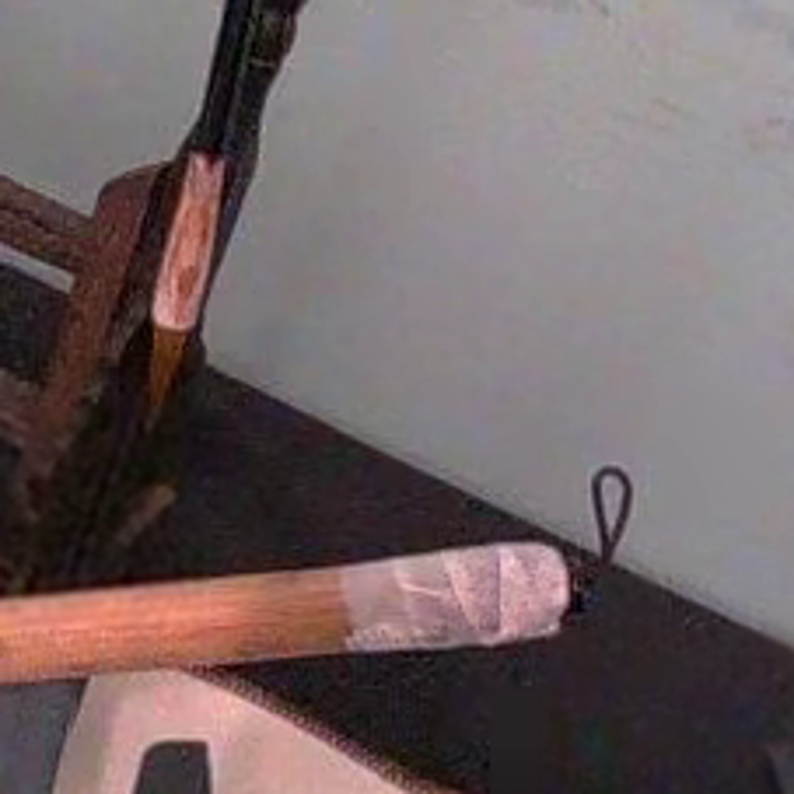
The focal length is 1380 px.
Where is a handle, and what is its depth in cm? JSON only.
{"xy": [459, 596], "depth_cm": 20.5}
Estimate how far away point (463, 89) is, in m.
0.440
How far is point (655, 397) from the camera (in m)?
0.459
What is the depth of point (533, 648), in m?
0.414
